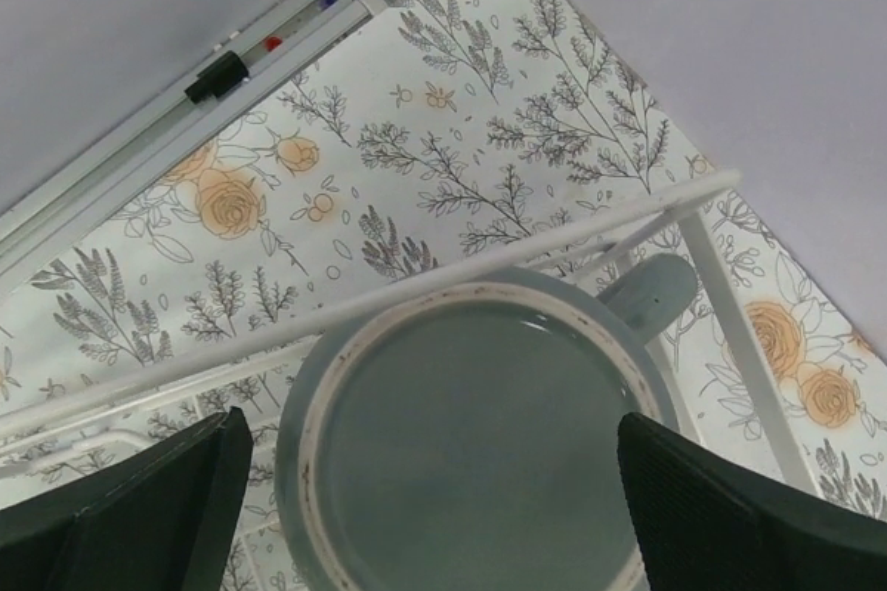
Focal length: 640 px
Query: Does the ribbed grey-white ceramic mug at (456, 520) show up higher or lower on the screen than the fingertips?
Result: lower
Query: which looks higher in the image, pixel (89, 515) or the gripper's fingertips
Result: the gripper's fingertips
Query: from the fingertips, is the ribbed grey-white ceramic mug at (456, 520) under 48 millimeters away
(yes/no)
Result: yes
